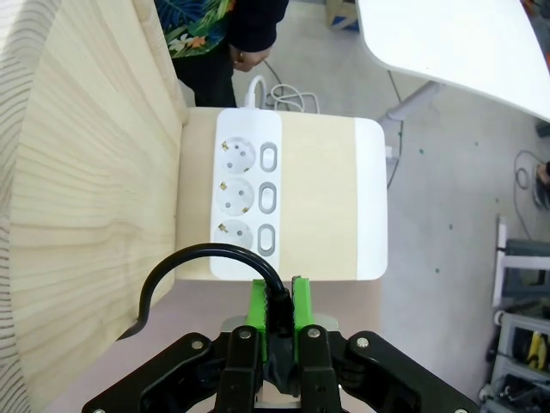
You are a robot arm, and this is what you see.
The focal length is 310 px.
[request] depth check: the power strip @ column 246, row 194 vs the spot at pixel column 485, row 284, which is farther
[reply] spot at pixel column 485, row 284
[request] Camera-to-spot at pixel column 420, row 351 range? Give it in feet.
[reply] 4.5
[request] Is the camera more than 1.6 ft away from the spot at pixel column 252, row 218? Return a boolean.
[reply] false
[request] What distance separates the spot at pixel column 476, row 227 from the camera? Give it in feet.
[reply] 4.8
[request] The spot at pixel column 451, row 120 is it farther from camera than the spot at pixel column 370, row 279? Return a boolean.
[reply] true
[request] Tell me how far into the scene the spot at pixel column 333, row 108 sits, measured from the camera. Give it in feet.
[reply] 4.6
